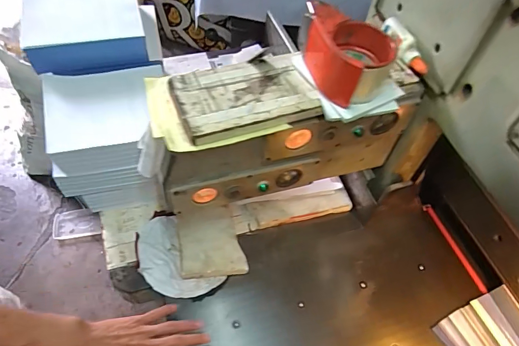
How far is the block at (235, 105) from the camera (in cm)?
46.9
